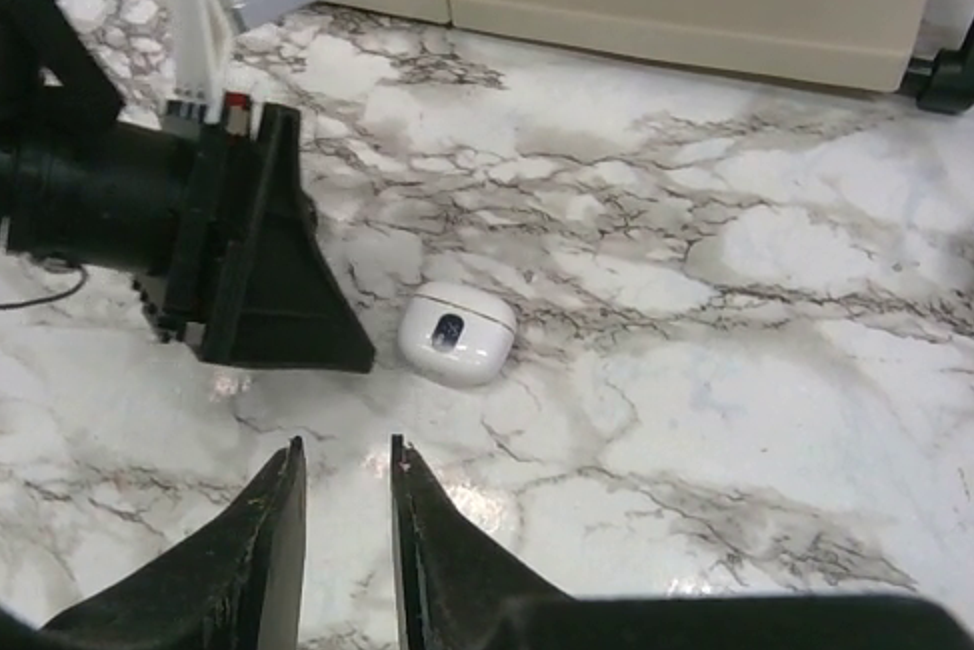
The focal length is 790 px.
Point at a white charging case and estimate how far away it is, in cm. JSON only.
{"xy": [457, 327], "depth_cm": 36.3}
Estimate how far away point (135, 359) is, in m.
0.42
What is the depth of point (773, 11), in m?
0.38
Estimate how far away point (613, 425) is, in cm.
35.5
